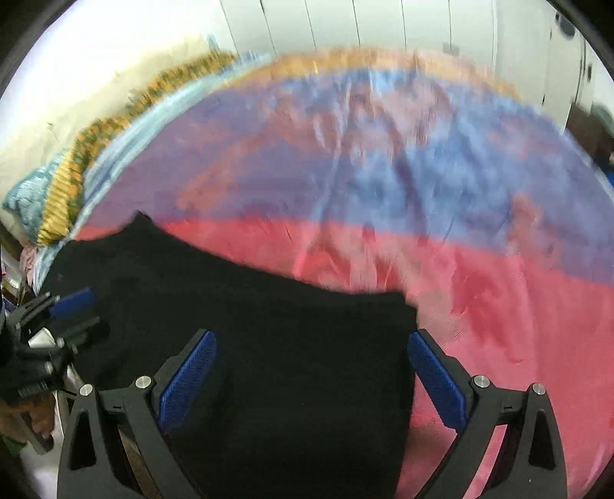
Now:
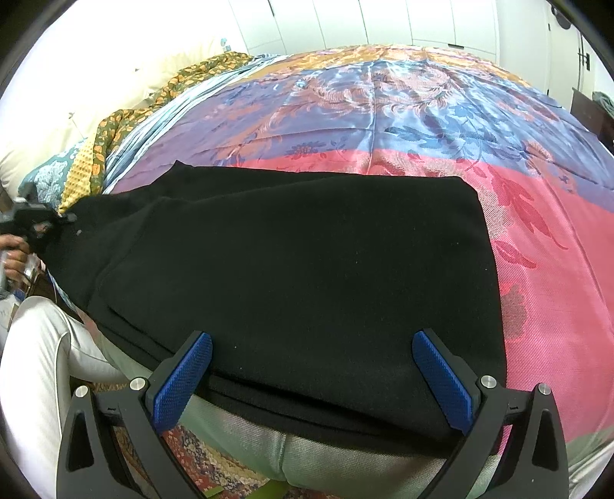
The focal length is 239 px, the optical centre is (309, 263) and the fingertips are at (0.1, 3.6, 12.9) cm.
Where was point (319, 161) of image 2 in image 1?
[265, 237]
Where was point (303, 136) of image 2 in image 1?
[259, 189]
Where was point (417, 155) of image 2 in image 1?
[373, 232]
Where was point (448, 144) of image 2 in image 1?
[415, 211]
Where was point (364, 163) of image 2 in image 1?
[311, 244]
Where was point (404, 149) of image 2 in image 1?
[360, 221]
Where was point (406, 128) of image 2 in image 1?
[371, 183]
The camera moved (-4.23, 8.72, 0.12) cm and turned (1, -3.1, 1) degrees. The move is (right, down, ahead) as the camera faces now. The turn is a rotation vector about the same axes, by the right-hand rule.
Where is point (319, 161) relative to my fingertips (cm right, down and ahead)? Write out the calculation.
In image 1: (265, 237)
Lens distortion: too large to triangulate
Depth by eye ≈ 24.4 cm
Right of the camera ≈ 1.1 cm
Down from the camera ≈ -11.3 cm
Offset = (right, down, depth) - fingertips = (1.1, -11.3, 24.4) - (0.1, 3.6, 12.9) = (1.0, -14.9, 11.5) cm
Between the fingers? no
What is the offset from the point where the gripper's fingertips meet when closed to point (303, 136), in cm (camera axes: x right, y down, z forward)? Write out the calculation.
In image 1: (259, 189)
Lens distortion: too large to triangulate
Depth by eye ≈ 29.1 cm
Right of the camera ≈ -0.8 cm
Down from the camera ≈ -17.4 cm
Offset = (right, down, depth) - fingertips = (-0.8, -17.4, 29.1) - (0.1, 3.6, 12.9) = (-0.9, -21.0, 16.2) cm
Between the fingers? no
